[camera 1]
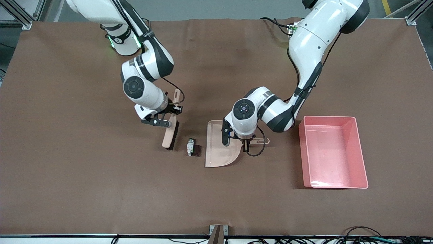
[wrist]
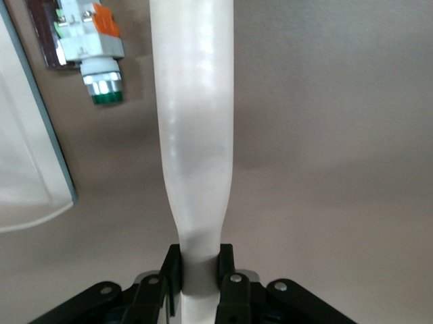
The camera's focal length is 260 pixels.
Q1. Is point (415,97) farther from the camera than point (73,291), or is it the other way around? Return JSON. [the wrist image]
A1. {"answer": "point (73,291)"}

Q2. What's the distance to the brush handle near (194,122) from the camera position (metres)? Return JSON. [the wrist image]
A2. {"answer_m": 0.138}

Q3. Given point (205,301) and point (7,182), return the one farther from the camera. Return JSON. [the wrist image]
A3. {"answer": "point (7,182)"}

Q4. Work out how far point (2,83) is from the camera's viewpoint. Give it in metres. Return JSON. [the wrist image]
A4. {"answer_m": 0.219}

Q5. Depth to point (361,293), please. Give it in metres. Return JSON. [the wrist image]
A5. {"answer_m": 0.261}

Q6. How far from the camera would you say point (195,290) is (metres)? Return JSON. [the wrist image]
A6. {"answer_m": 0.159}

